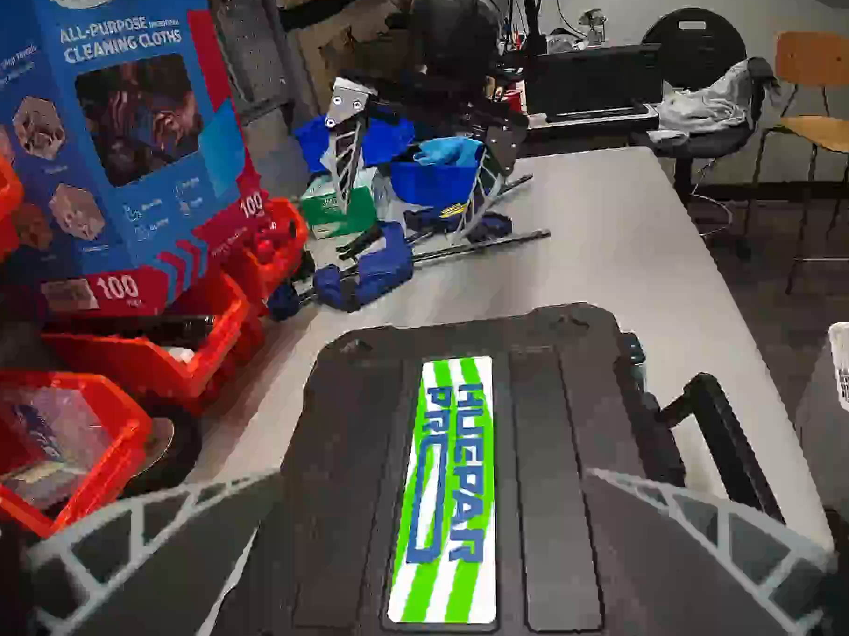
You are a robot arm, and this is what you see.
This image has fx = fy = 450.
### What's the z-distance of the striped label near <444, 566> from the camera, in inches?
7.3

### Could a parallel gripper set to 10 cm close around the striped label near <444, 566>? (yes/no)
Yes.

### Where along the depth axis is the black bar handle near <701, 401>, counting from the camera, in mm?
245

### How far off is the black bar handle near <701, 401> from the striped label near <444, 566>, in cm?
17.1

